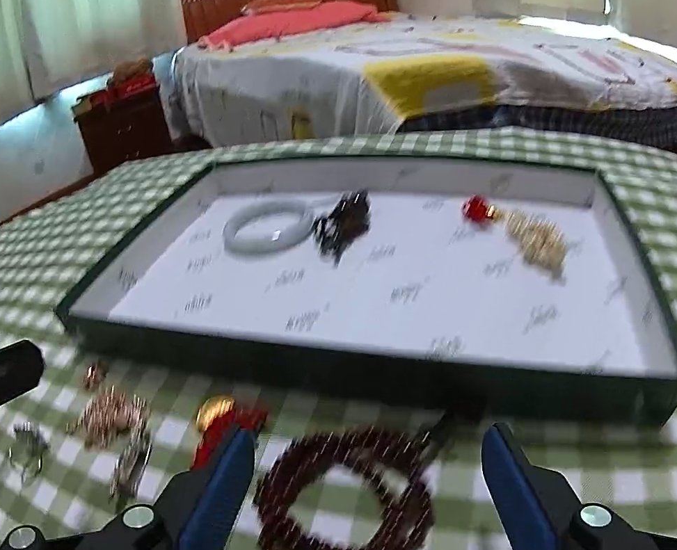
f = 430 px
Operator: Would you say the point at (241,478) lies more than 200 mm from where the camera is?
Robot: nope
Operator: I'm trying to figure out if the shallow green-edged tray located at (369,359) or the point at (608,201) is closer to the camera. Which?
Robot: the shallow green-edged tray located at (369,359)
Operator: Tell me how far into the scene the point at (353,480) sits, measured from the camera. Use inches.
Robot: 6.0 in
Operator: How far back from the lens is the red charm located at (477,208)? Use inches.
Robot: 11.1 in
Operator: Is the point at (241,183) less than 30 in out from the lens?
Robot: yep
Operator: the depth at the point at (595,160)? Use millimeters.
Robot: 419 mm
